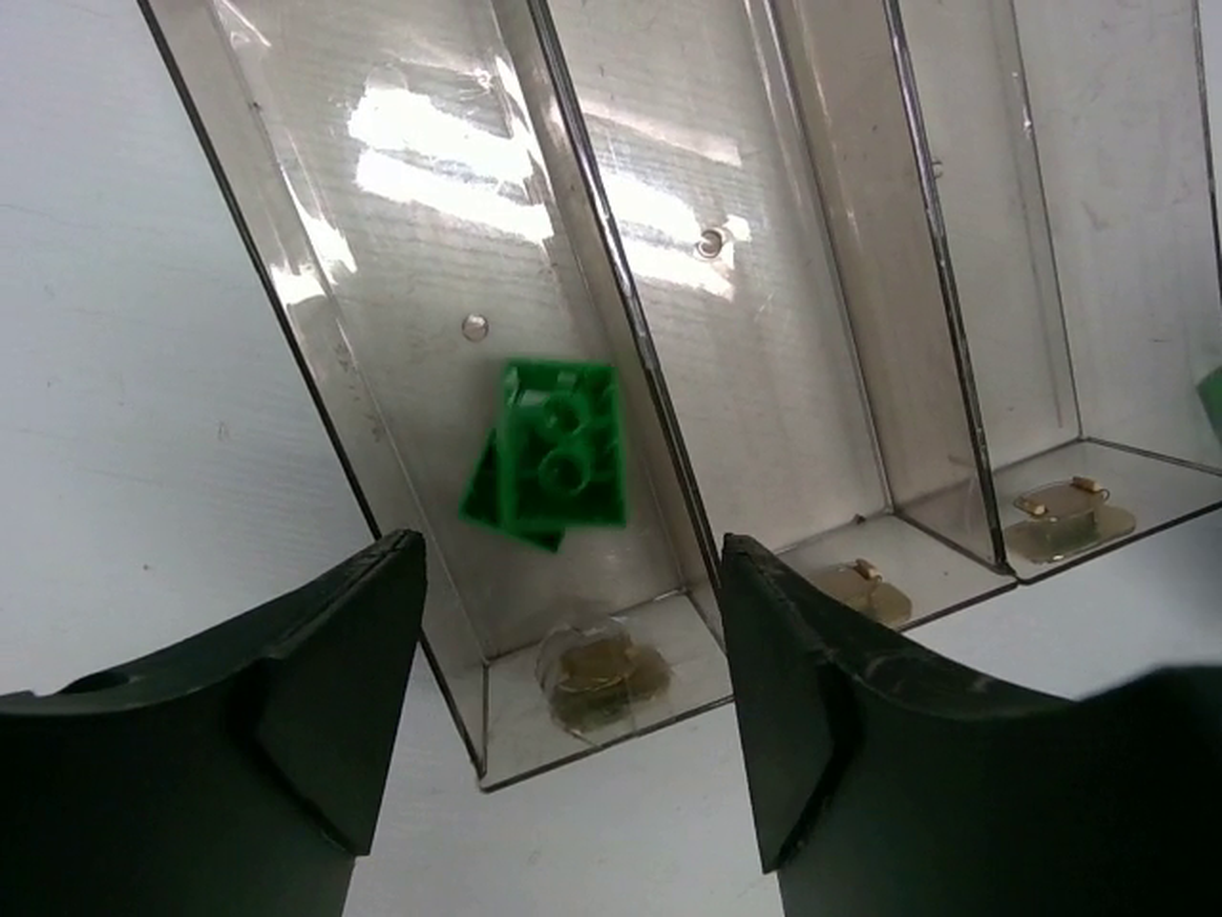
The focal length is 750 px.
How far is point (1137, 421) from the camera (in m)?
0.276
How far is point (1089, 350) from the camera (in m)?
0.266
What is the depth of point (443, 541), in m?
0.249
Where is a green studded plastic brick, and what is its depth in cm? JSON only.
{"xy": [562, 428], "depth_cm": 20.6}
